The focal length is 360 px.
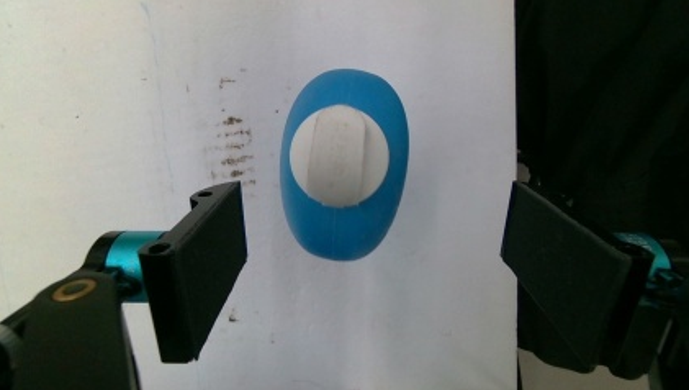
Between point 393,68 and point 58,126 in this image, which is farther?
point 58,126

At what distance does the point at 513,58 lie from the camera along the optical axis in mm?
289

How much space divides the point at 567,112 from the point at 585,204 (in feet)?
0.294

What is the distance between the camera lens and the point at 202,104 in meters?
0.307

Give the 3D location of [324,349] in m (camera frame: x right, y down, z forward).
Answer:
(-0.018, 0.144, 0.329)

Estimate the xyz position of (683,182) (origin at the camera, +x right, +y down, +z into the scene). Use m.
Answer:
(0.276, -0.010, 0.288)

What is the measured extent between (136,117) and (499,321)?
371 mm

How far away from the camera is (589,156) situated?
0.315m

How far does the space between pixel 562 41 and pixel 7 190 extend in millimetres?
532

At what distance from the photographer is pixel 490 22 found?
0.943ft

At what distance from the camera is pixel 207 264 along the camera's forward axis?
81 millimetres

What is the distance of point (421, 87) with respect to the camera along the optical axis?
0.972 feet

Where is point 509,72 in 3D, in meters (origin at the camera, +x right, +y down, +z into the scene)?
(0.136, -0.100, 0.291)

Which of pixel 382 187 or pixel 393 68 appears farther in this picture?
pixel 393 68

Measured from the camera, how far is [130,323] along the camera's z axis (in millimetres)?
335

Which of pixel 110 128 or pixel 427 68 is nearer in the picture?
pixel 427 68

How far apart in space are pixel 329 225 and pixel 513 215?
0.069 meters

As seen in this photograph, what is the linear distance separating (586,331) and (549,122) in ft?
1.098

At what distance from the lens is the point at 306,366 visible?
0.332 metres

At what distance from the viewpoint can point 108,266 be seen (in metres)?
0.075

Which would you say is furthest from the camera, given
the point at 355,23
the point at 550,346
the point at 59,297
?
the point at 550,346

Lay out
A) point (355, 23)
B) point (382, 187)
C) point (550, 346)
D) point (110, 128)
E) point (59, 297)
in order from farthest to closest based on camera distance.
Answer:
point (550, 346) → point (110, 128) → point (355, 23) → point (382, 187) → point (59, 297)

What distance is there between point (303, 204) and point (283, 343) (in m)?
0.235
